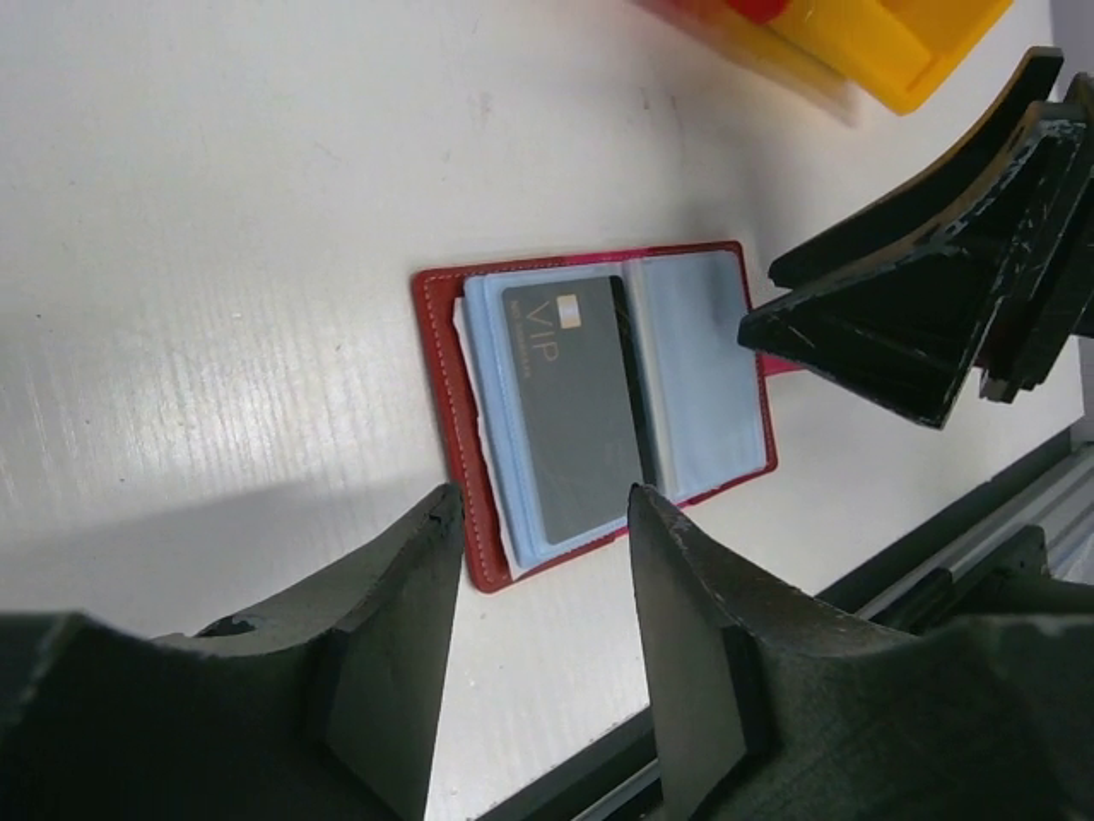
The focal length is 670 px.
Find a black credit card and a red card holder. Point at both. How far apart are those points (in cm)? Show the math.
Black credit card: pixel (575, 354), depth ≈ 22.9 cm
Red card holder: pixel (438, 286), depth ≈ 20.6 cm
Gap across the image ≈ 4.7 cm
Depth gap = 22.9 - 20.6 = 2.3 cm
Total distance = sqrt(gap across the image^2 + depth gap^2) = sqrt(4.7^2 + 2.3^2) = 5.2 cm
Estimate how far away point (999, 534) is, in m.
0.462
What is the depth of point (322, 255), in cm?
18.6
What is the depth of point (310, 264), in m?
0.184
